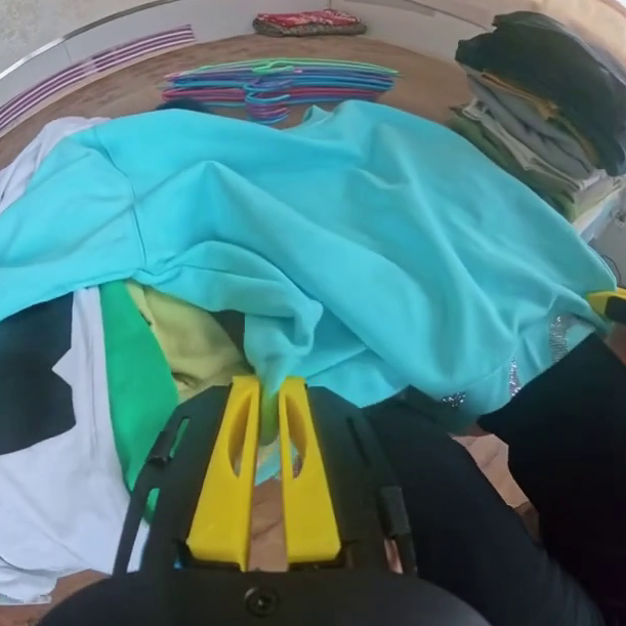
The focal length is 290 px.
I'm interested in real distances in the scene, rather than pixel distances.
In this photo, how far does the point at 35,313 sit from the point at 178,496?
0.231 m

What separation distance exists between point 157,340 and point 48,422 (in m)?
0.096

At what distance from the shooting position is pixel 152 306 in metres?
0.201

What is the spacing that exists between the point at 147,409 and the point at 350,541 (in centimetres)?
15.0

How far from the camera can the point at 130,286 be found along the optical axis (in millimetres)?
205

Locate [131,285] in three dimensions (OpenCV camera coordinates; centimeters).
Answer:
(-14.4, -2.8, 20.6)

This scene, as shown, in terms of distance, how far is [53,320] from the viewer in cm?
16.8

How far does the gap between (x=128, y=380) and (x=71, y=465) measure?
68mm

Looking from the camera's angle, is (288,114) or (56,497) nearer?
(56,497)

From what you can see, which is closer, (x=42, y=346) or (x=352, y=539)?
(x=352, y=539)

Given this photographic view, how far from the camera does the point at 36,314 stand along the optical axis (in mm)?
170

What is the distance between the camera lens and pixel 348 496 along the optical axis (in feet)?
0.216

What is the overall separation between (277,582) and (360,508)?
0.100ft

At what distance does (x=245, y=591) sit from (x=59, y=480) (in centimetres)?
17.0

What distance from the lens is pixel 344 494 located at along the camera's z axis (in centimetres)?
6.6

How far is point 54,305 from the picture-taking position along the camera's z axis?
0.176 m

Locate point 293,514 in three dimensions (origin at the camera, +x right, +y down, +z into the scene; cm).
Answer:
(-0.4, 4.9, 5.9)

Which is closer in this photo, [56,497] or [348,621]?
[348,621]

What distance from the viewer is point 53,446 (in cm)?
11.8

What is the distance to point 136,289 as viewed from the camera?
0.206m

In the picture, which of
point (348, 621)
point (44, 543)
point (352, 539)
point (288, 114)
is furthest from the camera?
point (288, 114)

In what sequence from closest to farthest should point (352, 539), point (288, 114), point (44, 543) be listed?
point (352, 539), point (44, 543), point (288, 114)

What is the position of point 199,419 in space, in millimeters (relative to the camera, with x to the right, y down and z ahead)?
(-38, 35, 87)
